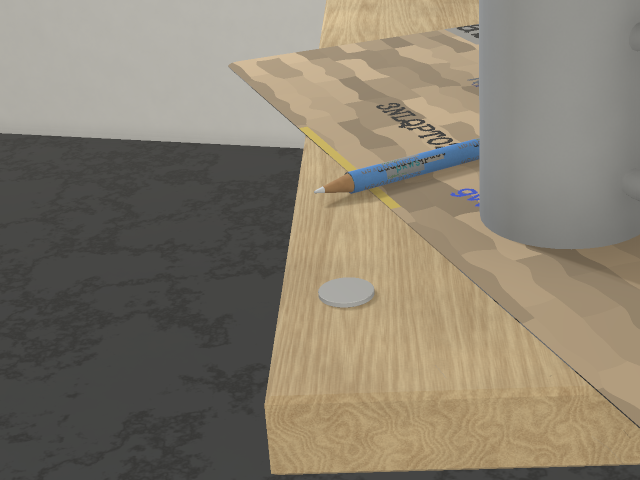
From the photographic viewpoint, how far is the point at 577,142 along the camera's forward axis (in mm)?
405

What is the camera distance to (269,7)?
10.368 ft

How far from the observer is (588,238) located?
1.381 feet

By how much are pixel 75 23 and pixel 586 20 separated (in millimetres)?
3153

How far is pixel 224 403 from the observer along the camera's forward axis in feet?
6.789

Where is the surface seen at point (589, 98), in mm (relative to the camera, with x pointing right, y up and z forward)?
(96, 50, 398)

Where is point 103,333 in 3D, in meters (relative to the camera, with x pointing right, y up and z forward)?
(-0.453, -0.196, 2.345)

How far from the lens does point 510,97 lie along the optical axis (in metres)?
0.410

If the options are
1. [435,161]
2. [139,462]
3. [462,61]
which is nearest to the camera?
[435,161]

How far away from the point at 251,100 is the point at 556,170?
9.603 ft

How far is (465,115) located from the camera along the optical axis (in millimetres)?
575

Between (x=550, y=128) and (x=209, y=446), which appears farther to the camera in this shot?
(x=209, y=446)

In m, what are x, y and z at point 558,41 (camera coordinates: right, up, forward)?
(0.083, 0.069, 0.392)

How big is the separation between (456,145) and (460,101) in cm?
9.6

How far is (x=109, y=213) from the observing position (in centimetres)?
294.5

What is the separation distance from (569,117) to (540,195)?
0.106 feet

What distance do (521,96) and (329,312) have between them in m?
0.105

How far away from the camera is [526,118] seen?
1.341 ft

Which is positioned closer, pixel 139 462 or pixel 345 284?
pixel 345 284

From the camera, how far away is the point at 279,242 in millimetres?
2709

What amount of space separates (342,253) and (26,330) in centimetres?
205.4

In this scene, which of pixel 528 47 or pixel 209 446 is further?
pixel 209 446

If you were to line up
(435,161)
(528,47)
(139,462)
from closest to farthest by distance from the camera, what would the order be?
1. (528,47)
2. (435,161)
3. (139,462)
